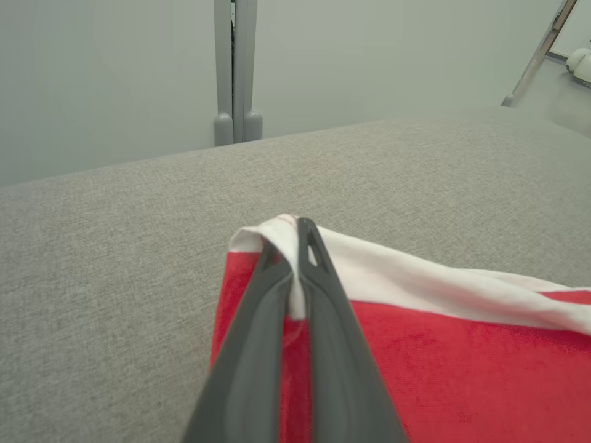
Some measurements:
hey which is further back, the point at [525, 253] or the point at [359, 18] That would be the point at [359, 18].
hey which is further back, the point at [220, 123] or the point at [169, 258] That would be the point at [220, 123].
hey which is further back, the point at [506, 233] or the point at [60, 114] That would be the point at [60, 114].
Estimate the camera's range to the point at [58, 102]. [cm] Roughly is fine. About 44 centimeters.
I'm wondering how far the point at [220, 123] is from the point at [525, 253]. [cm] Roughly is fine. It's about 55 centimeters.
